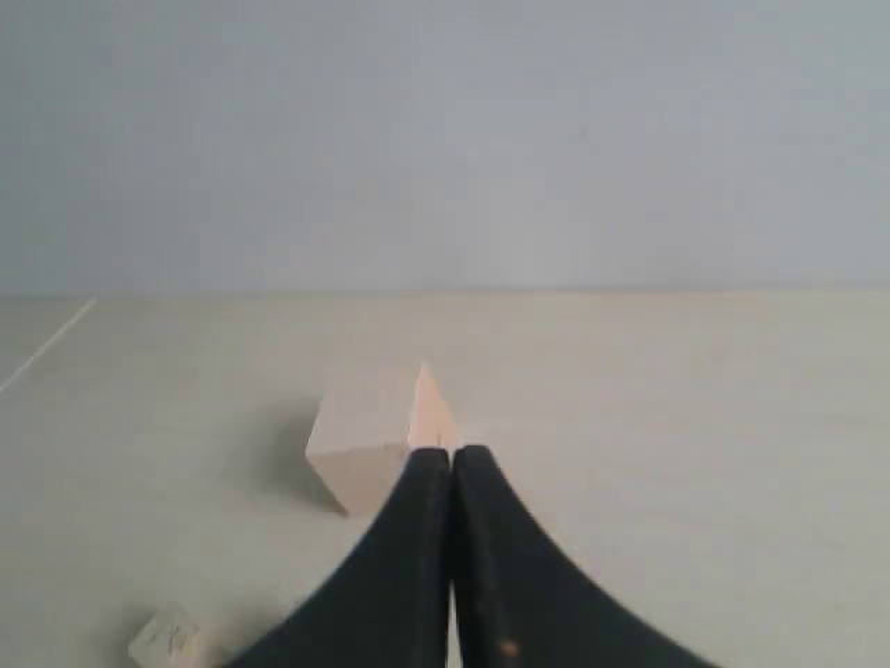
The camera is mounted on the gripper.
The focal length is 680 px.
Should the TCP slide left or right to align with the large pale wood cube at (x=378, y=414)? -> left
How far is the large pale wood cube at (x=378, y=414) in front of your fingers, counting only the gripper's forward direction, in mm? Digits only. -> 350
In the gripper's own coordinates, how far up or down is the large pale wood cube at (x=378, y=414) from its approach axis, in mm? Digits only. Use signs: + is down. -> 180
